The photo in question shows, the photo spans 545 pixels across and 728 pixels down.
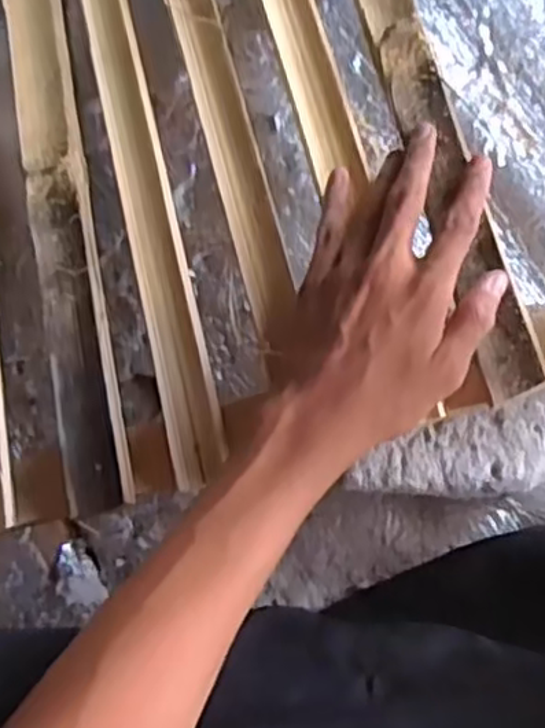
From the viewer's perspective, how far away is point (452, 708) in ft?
1.43

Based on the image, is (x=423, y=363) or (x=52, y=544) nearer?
(x=423, y=363)

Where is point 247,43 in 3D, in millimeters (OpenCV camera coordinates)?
(-18, -231, 617)

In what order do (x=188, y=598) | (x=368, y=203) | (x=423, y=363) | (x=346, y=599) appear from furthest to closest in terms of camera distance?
1. (x=346, y=599)
2. (x=368, y=203)
3. (x=423, y=363)
4. (x=188, y=598)

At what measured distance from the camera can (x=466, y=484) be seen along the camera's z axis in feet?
1.67

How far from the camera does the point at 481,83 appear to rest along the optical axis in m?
0.60

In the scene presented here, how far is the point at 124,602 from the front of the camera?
15.79 inches

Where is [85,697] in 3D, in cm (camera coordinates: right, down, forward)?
(-8.3, 14.8, 37.3)

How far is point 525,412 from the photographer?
502mm

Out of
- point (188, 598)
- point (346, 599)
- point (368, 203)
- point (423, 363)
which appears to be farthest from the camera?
point (346, 599)

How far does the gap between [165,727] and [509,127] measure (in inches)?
17.56

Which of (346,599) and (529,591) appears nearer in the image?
(529,591)

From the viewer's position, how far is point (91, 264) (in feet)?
1.87

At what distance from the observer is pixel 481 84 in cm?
60.2

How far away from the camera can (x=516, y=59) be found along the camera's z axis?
60.0 centimetres

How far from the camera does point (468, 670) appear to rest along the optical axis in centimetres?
44.8

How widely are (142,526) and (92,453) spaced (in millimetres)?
96

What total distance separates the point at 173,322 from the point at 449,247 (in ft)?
0.59

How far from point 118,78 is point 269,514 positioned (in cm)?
34.6

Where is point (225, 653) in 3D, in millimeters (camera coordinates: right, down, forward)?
(-23, 145, 423)

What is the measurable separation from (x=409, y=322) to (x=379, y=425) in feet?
0.20

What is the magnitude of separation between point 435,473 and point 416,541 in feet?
0.29

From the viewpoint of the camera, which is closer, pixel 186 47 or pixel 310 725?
pixel 310 725
